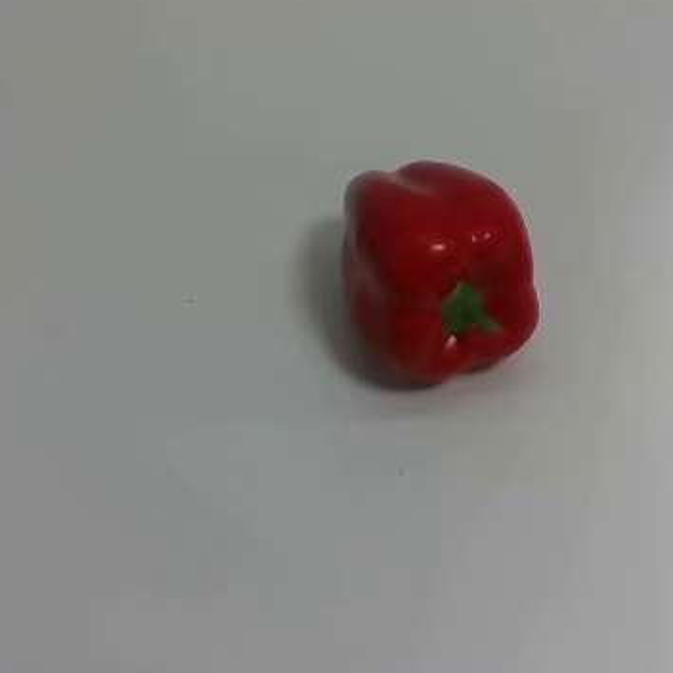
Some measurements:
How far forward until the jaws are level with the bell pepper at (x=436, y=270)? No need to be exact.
29 cm
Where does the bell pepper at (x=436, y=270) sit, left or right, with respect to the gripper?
Right
